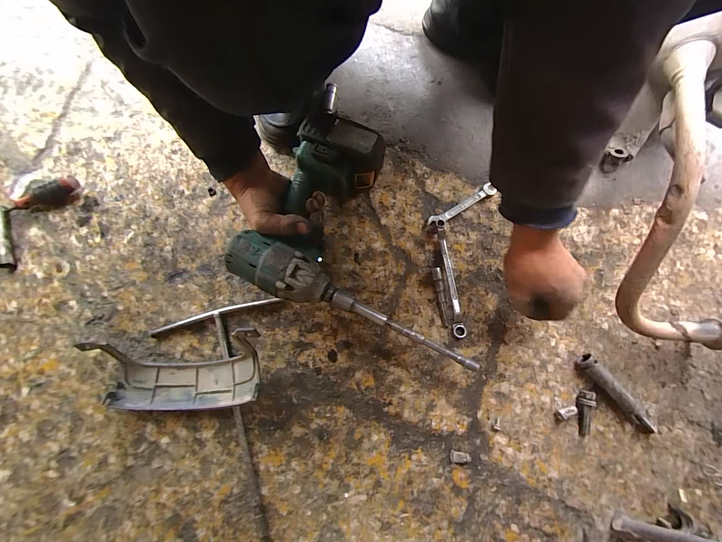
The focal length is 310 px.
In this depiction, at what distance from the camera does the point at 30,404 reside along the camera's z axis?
41.5 centimetres

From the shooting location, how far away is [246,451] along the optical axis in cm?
39.5

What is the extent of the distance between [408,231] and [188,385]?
1.221ft

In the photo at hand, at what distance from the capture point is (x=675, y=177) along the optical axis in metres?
0.318

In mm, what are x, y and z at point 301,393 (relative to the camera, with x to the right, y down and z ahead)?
(-80, 165, 413)

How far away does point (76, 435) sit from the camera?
40.3cm

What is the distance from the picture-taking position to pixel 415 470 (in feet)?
1.282

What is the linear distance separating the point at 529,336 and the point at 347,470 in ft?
0.985

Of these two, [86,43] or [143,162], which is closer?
[143,162]

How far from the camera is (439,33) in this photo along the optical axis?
512mm

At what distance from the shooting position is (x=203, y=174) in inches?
19.00

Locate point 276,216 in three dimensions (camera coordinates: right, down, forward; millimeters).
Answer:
(-98, -63, 354)

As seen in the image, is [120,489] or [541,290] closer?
[541,290]

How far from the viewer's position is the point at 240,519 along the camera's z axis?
1.255ft

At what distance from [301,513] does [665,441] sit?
1.545 ft

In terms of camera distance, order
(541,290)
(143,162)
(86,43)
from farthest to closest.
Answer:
(86,43) > (143,162) > (541,290)

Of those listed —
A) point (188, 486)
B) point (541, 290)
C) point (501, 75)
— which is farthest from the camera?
point (188, 486)

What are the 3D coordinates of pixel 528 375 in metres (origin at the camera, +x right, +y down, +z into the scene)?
(0.225, 0.140, 0.411)

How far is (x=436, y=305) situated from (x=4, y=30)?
909 millimetres

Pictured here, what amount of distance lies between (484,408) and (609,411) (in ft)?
0.530

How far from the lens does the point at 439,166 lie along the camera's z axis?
47.6 centimetres

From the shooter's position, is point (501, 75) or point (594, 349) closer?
point (501, 75)

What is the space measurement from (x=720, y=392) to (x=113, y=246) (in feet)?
2.853
